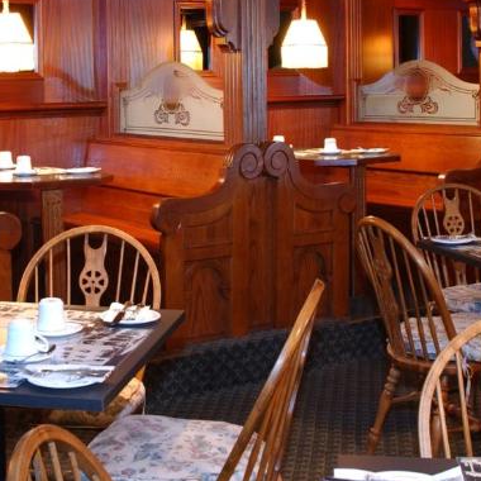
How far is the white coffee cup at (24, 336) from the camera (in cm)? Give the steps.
Endpoints: (3, 348), (47, 348)
Actual span ≈ 10.9 cm
Apparent span = 47 − 3 = 44 px
Focal length ≈ 980 px
Depth = focal length × actual span ÷ apparent span = 980 × 10.9 ÷ 44 = 242.8 cm
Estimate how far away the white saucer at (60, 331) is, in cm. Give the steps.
Endpoints: (36, 330), (83, 329)
Actual span ≈ 12.8 cm
Apparent span = √((83 − 36)² + (330 − 329)²) = 47 px
Depth = focal length × actual span ÷ apparent span = 980 × 12.8 ÷ 47 = 266.9 cm
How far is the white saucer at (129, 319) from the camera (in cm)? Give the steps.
Endpoints: (100, 319), (161, 315)
Actual span ≈ 17.7 cm
Apparent span = √((161 − 100)² + (319 − 315)²) = 61 px
Depth = focal length × actual span ÷ apparent span = 980 × 17.7 ÷ 61 = 284.4 cm
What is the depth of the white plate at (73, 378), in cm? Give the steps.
Endpoints: (22, 377), (110, 374)
Actual span ≈ 20.4 cm
Apparent span = √((110 − 22)² + (377 − 374)²) = 88 px
Depth = focal length × actual span ÷ apparent span = 980 × 20.4 ÷ 88 = 227.2 cm
